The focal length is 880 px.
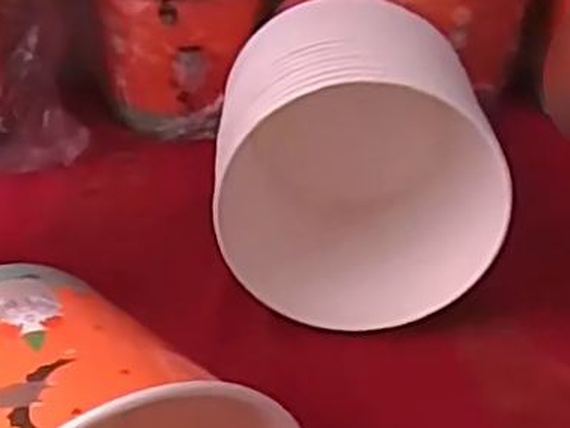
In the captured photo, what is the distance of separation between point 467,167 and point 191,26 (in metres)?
0.29

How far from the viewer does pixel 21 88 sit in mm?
661

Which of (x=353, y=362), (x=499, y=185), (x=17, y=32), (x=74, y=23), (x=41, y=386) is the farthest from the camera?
(x=74, y=23)

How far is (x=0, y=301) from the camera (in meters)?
0.35

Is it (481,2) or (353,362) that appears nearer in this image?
(353,362)

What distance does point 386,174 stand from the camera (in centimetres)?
50.0

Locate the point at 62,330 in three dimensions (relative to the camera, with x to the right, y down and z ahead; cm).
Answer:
(-8.5, 4.4, 32.8)

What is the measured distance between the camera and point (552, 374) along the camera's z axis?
522 millimetres

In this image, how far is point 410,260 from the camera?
0.52 meters

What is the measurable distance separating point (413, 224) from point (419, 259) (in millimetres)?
22

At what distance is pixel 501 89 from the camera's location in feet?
2.59

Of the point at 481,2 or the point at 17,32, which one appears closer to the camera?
the point at 17,32

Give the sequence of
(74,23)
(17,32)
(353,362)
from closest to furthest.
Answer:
1. (353,362)
2. (17,32)
3. (74,23)

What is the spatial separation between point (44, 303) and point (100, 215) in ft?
1.00

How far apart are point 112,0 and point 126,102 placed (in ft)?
0.29

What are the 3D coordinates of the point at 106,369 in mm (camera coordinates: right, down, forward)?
(-62, 54, 301)

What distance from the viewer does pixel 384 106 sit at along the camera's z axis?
0.48 metres

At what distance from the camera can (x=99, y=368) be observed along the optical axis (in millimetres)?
302

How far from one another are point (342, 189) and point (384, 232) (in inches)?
1.42

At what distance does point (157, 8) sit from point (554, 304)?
1.184 ft

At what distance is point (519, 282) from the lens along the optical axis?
59.9 centimetres

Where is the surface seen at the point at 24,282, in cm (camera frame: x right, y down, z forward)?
(-11.2, 2.9, 37.0)
